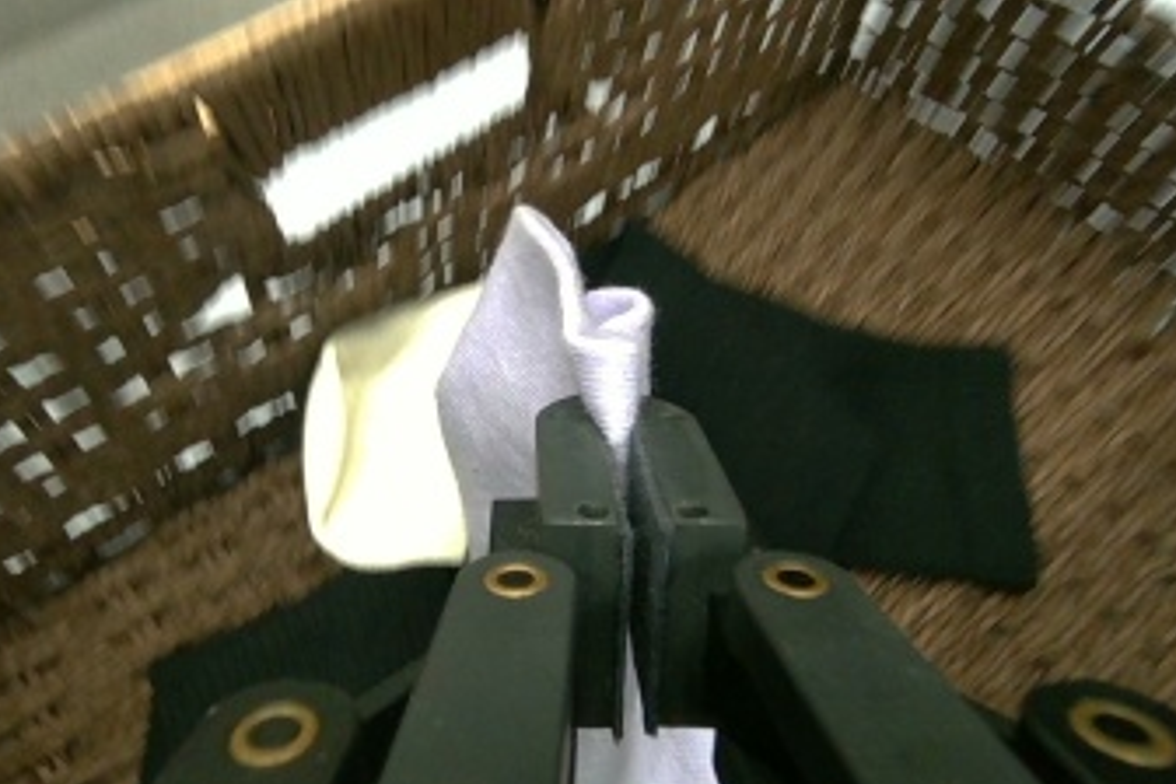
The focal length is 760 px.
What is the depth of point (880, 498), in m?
0.204
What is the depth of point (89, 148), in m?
0.138
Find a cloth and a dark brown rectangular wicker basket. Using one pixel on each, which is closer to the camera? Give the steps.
Cloth: pixel (386, 519), depth ≈ 19.7 cm
Dark brown rectangular wicker basket: pixel (964, 169), depth ≈ 26.5 cm
Compare the depths: 19.7 < 26.5
Closer to the camera: cloth
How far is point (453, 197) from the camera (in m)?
0.204
